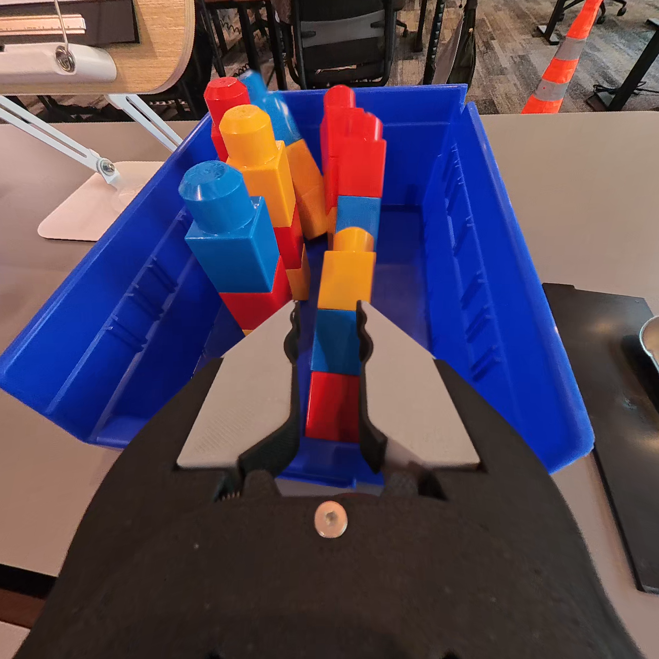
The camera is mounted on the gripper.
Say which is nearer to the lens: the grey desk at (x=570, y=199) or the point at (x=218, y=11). The grey desk at (x=570, y=199).
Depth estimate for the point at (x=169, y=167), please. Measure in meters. About 0.190 meters.
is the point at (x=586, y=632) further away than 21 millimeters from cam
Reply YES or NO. YES.
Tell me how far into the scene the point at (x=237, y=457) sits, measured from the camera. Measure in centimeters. About 6.3 centimeters.
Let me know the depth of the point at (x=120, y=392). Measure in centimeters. About 15.6 centimeters.
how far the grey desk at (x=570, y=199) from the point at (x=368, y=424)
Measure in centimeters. About 36.9 centimeters.
